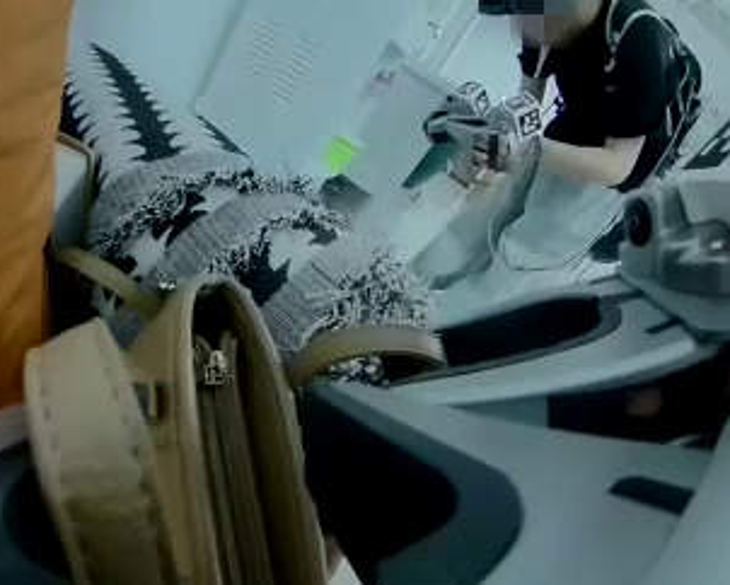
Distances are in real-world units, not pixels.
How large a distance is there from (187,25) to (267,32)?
0.16m

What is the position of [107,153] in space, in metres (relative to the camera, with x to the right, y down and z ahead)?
(-0.181, -0.097, 0.205)

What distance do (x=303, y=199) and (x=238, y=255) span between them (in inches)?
3.14

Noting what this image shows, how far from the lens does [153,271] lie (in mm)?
209

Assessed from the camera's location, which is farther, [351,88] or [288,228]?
[351,88]

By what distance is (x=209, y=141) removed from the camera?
25.4 centimetres

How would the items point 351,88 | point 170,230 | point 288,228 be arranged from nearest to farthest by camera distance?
point 170,230 < point 288,228 < point 351,88

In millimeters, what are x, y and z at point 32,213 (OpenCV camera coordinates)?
(-168, -34, 133)

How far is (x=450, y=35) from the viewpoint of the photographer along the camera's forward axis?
3.12m

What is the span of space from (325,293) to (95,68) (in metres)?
0.30

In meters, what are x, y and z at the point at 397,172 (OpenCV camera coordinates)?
(0.179, -0.578, 1.795)

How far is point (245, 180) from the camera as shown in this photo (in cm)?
24.2

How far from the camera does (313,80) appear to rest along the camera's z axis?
0.62 m

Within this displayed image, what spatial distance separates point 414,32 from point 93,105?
0.65m

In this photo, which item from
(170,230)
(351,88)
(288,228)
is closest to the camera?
(170,230)

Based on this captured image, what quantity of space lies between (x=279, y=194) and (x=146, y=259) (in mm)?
107

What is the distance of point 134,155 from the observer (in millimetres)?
211

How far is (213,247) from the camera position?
213 mm

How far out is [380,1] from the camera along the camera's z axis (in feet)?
1.75

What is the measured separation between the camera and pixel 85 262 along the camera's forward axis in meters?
0.18

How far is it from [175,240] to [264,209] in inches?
2.56

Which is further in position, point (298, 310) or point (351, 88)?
point (351, 88)
